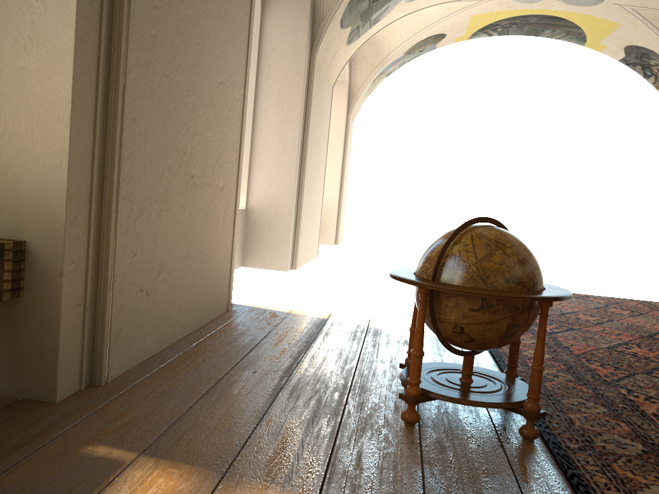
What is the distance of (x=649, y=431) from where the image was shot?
4.29 m

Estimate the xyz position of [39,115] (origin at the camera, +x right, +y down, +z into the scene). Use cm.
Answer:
(-180, -82, 374)

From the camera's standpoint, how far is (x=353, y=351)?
590 centimetres

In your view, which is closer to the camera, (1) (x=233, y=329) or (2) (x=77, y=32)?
(2) (x=77, y=32)

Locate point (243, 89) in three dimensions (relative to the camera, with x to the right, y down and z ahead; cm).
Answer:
(-101, -185, 709)

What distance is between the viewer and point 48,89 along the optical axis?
3.72m

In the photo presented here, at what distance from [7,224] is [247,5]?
420 cm

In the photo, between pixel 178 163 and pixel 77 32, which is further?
pixel 178 163

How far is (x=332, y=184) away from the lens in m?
19.3

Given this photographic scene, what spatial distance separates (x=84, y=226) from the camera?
400 centimetres

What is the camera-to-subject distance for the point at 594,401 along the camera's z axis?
490 centimetres

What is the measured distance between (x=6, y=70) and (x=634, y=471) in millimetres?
4528

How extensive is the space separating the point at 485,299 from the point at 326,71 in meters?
10.4

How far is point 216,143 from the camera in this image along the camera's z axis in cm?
631

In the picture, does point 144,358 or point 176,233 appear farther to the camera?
point 176,233

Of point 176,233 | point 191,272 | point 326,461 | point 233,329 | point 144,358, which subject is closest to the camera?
point 326,461

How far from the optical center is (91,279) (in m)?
4.16

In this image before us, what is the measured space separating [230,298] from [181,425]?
13.5 feet

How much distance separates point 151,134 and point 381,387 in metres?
2.71

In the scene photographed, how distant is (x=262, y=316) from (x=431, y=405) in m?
3.13

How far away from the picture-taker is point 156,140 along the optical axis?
4.79 meters

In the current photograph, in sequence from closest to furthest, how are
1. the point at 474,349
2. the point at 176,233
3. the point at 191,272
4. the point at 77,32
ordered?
the point at 77,32
the point at 474,349
the point at 176,233
the point at 191,272

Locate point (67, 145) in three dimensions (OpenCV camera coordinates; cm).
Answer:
(-163, -63, 373)
